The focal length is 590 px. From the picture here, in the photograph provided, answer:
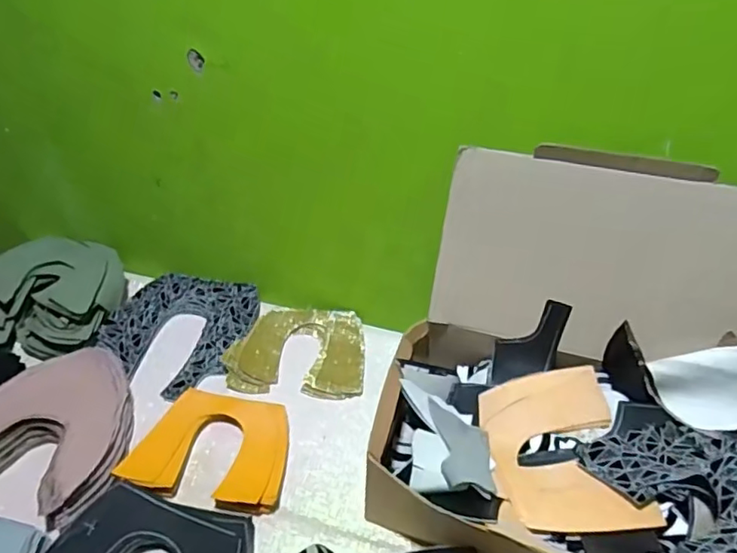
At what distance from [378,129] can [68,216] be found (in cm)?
49.8

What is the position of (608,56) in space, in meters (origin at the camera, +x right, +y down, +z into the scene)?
(0.211, -0.194, 0.521)

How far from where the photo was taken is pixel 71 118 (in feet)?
2.417

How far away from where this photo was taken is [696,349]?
1.850 feet

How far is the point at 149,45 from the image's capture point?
63.7 centimetres

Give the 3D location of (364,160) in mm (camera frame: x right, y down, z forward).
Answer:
(-4, -125, 643)

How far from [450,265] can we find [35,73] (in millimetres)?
544

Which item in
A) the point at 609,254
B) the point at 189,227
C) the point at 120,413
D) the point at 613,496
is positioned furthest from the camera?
the point at 189,227

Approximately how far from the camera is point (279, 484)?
0.611 meters

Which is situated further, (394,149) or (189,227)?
(189,227)

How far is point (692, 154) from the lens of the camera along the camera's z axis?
0.529 meters

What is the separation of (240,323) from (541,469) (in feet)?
1.347

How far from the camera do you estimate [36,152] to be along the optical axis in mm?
783

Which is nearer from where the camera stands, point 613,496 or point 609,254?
point 613,496

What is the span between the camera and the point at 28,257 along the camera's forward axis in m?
0.789

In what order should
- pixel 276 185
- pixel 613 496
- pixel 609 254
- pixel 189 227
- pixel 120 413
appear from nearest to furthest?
1. pixel 613 496
2. pixel 609 254
3. pixel 120 413
4. pixel 276 185
5. pixel 189 227

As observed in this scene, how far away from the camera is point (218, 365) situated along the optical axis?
733 millimetres

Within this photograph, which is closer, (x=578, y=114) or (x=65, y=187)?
(x=578, y=114)

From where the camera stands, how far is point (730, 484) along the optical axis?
0.478 metres

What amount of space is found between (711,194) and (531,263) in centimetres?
17.0

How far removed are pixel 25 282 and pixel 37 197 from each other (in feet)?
0.438

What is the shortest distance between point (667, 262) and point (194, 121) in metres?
0.525

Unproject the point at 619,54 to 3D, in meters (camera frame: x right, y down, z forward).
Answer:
(0.219, -0.194, 0.518)
